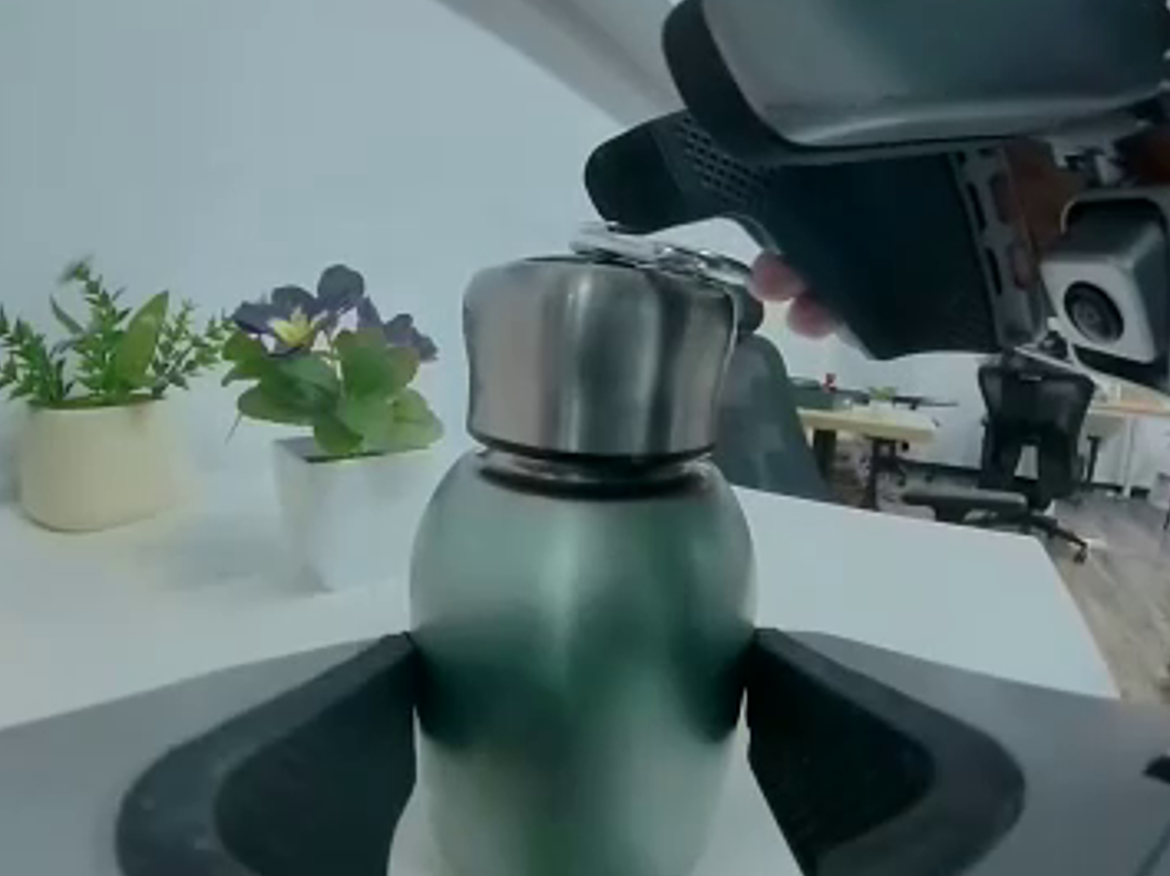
The real-world length of the steel lid comes to approximately 42 mm.
The steel lid has a width of 29 mm.
The distance separating the green travel cup at (580, 646) and the steel lid at (586, 358) is roughly 41 mm.
The camera is separated from the steel lid by 70 mm.
